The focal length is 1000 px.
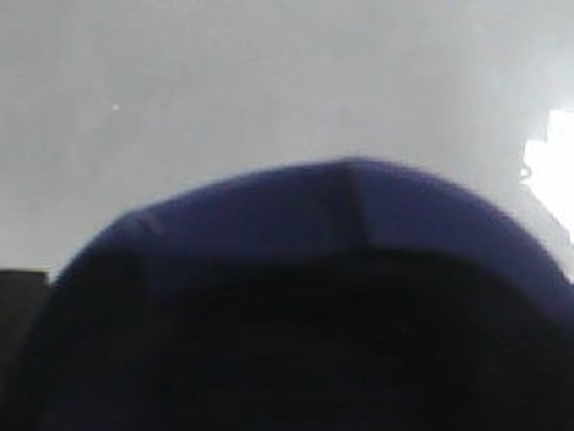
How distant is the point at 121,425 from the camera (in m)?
0.088

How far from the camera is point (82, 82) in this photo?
0.149 metres

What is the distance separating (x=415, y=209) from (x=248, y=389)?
0.021 m

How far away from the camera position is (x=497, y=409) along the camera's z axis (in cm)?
9.0

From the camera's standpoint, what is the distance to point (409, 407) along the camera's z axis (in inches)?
3.52

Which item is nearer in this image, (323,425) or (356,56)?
(323,425)

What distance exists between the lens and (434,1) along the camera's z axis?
0.484 feet

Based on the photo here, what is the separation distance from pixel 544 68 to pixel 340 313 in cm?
8.0

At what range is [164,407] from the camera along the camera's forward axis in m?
0.088

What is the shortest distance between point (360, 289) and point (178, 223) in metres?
0.016

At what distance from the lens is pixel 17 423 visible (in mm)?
88

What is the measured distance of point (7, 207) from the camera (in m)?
0.155

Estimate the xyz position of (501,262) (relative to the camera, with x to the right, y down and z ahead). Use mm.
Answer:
(18, 4, 86)

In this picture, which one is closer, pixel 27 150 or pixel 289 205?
pixel 289 205

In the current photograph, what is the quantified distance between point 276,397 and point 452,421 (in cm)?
1.6

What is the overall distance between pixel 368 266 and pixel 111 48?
76 mm

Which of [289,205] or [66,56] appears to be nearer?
[289,205]

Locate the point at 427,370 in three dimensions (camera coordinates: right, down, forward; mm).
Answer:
(12, 13, 89)

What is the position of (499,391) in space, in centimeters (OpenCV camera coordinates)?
(1.9, 1.5, 9.0)

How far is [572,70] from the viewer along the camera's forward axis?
152mm

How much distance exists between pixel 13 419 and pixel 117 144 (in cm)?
7.0
